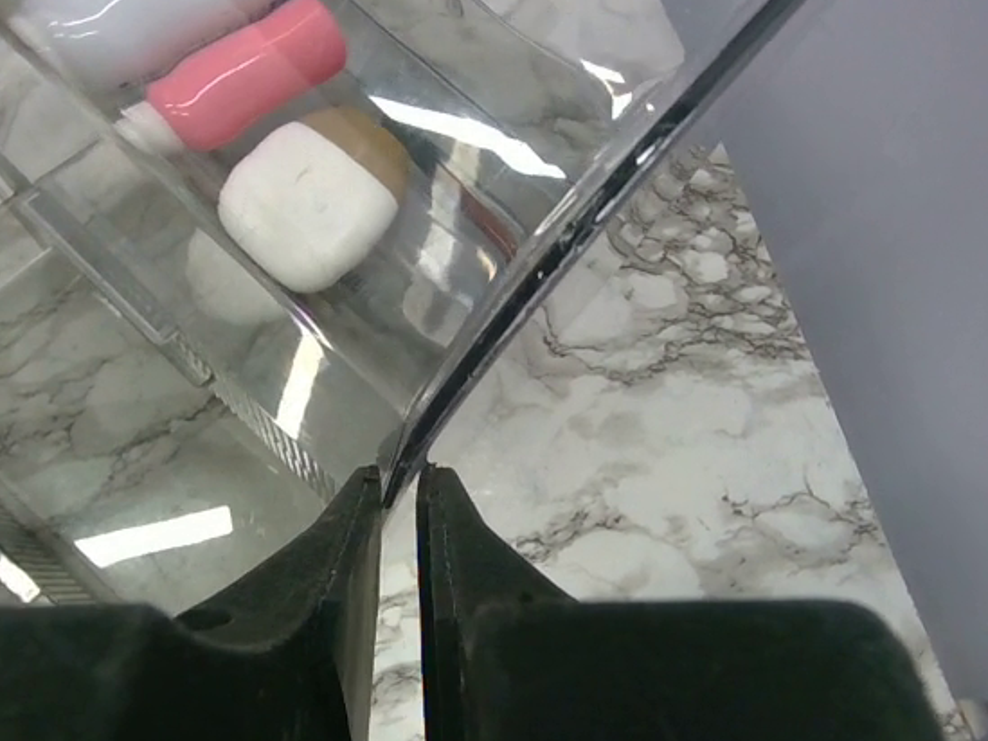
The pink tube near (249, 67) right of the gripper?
no

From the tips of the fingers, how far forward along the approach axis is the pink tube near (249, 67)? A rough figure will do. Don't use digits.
eighteen centimetres

